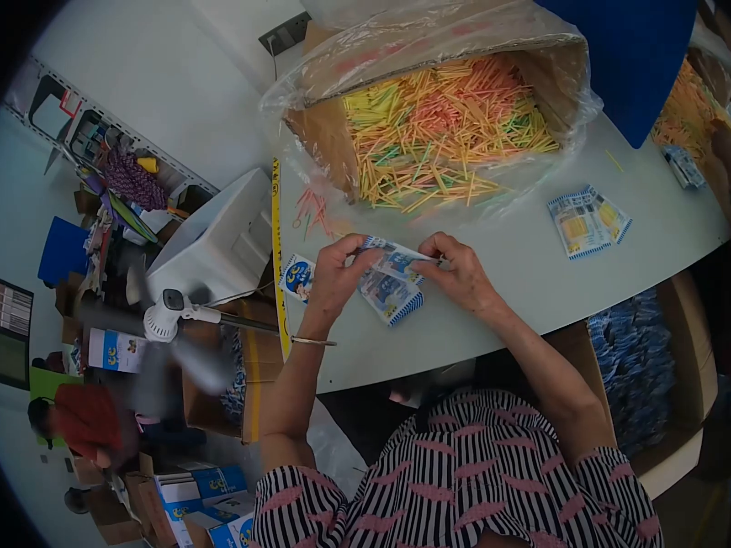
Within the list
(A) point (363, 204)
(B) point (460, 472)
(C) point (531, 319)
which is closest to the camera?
(B) point (460, 472)

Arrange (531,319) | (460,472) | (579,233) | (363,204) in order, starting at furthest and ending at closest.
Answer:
(363,204) → (531,319) → (579,233) → (460,472)

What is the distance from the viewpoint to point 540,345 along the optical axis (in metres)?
0.279

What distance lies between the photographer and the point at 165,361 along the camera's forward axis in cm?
53.8

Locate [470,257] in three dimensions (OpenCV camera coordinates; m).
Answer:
(0.121, -0.019, 0.309)

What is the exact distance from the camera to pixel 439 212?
1.437 ft

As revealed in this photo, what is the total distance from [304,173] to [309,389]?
295 mm

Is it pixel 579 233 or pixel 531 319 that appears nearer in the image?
pixel 579 233

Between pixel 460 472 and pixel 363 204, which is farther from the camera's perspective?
pixel 363 204

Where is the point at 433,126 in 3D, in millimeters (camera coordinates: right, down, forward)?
(118, -272, 452)

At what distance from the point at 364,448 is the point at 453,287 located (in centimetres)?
45.9

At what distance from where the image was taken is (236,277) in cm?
72.9

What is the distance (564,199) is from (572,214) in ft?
0.093

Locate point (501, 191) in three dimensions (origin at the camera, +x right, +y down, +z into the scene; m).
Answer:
(0.219, -0.138, 0.407)

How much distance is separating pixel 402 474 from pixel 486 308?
21.4cm

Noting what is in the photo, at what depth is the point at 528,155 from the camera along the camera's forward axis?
393mm

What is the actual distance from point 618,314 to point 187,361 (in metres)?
1.018

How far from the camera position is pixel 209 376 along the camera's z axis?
558 mm

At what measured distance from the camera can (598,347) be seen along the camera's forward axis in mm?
436

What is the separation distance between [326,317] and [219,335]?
107.3cm

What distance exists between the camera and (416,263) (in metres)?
0.351

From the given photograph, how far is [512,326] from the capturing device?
29.0 centimetres
